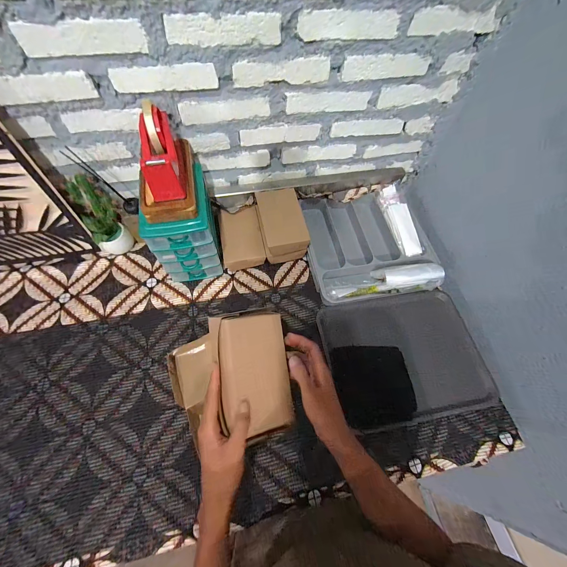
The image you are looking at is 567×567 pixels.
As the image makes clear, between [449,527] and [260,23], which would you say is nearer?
[260,23]

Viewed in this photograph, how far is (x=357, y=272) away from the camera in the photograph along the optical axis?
70.7 centimetres

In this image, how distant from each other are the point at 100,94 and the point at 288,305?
56.9 centimetres

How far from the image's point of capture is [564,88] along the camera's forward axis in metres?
0.468

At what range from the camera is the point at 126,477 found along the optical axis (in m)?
0.497

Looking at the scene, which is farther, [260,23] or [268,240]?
[268,240]

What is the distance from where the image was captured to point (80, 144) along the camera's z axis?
1.797ft

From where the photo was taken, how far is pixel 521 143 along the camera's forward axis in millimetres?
563

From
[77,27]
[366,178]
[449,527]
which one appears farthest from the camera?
[449,527]

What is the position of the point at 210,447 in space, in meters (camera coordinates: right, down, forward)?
(-0.093, 0.208, 0.333)

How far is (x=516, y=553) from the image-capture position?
945 mm

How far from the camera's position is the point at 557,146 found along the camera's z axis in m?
0.498

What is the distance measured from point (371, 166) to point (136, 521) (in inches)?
38.59

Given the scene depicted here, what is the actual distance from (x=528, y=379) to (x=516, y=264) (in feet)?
0.904

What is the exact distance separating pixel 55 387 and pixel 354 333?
0.673m

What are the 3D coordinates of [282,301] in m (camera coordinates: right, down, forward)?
(-0.004, 0.046, 0.679)

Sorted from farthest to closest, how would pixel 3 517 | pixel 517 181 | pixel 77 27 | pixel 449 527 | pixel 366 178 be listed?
pixel 449 527 > pixel 366 178 > pixel 517 181 > pixel 3 517 > pixel 77 27

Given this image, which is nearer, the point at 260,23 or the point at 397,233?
the point at 260,23

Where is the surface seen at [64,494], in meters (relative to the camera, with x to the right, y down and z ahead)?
(-0.406, 0.391, 0.485)

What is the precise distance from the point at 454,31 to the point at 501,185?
0.340 metres

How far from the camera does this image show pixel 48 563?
0.439 meters

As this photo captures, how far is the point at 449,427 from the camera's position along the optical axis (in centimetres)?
55.7

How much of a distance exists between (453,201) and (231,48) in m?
0.677
